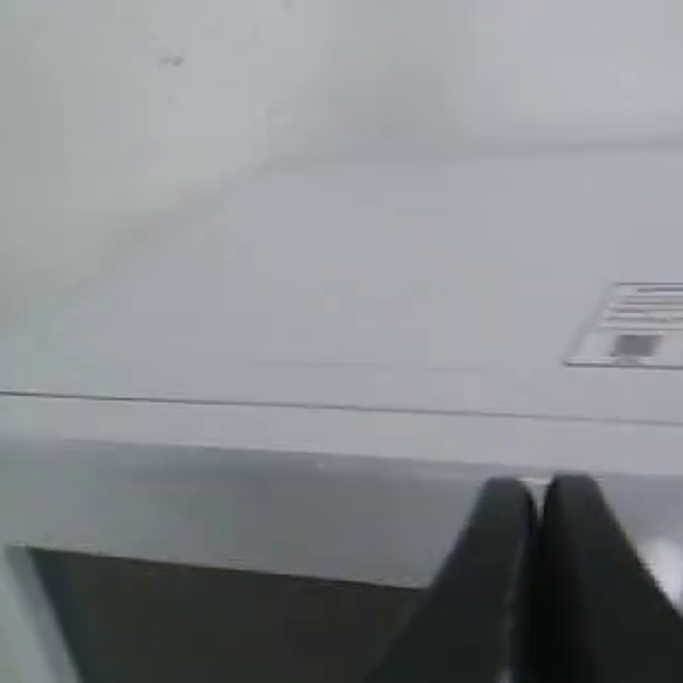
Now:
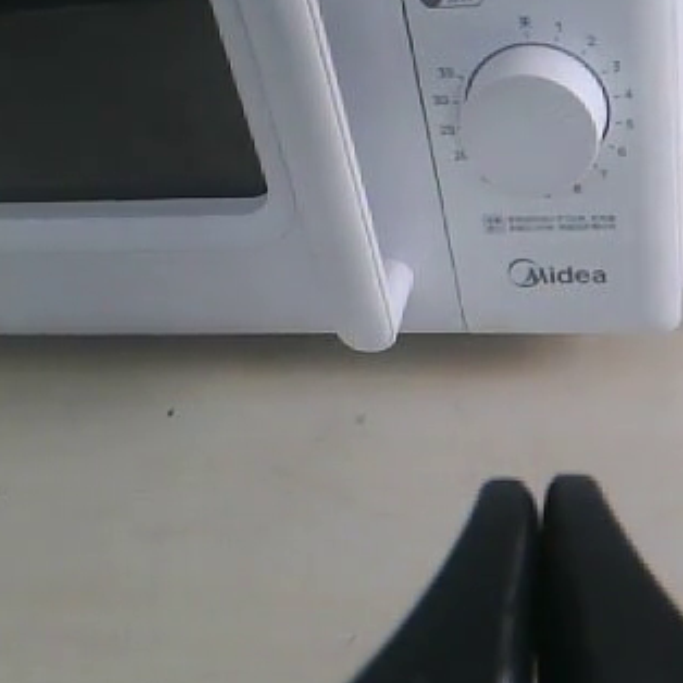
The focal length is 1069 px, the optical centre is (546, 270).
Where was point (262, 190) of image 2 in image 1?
out of view
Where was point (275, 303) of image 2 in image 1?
out of view
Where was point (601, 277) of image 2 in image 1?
out of view
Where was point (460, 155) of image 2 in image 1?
out of view
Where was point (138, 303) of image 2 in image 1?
out of view
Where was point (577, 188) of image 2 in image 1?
out of view
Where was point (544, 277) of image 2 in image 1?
out of view
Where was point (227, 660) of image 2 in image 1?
out of view
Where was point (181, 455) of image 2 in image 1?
out of view
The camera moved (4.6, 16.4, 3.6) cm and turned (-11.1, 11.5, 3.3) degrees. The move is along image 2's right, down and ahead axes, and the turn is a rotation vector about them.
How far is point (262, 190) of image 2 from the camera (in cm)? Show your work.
Same point in image 1: out of view, so can't triangulate
Depth by eye: about 39.0 cm
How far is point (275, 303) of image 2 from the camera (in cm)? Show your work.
Same point in image 1: out of view, so can't triangulate
Depth by eye: about 40.8 cm
